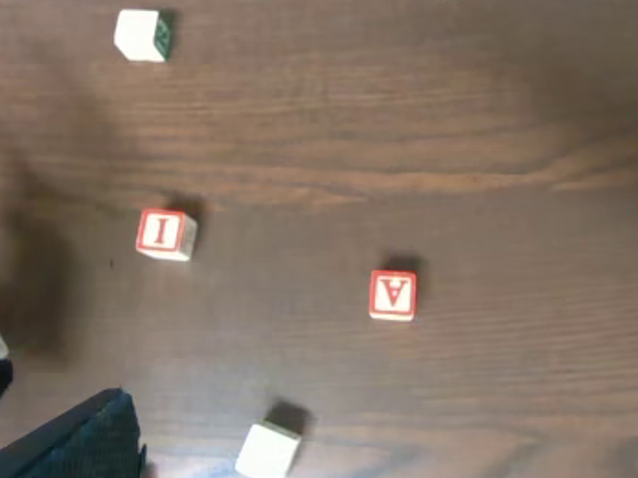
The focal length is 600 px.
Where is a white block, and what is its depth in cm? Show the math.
Location: (273, 442)
Edges: (245, 444), (291, 463)
Size in pixels = √((291 − 245)² + (463 − 444)²) = 50 px
Physical size ≈ 3.2 cm
Distance from the camera = focal length × physical size ÷ size in pixels = 600 × 3.2 ÷ 50 = 38.4 cm
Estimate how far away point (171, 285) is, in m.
0.443
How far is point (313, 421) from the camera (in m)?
0.417
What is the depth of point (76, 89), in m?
0.484
